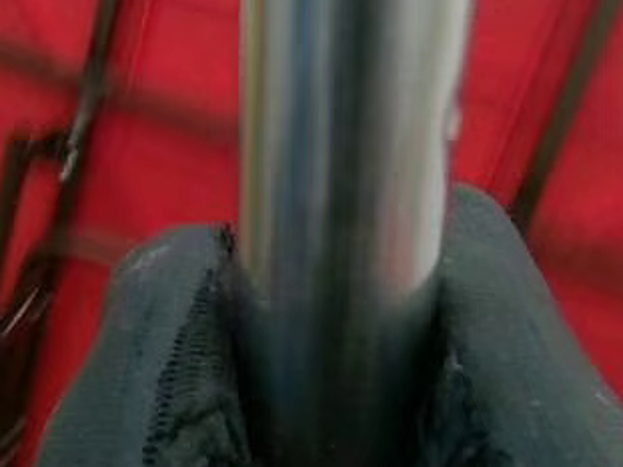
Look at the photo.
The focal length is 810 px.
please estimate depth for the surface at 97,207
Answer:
27.4 inches, roughly.
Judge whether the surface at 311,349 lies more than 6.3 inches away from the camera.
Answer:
no
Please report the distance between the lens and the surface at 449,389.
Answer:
Close to 2.8 inches.
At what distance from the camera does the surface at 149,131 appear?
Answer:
That's 26.2 inches.
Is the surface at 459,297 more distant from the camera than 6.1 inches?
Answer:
no
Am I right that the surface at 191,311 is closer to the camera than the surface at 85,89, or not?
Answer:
yes
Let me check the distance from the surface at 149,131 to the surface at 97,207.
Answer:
The distance is about 3.4 inches.
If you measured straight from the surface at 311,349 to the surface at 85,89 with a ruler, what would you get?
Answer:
Straight line: 25.1 inches.
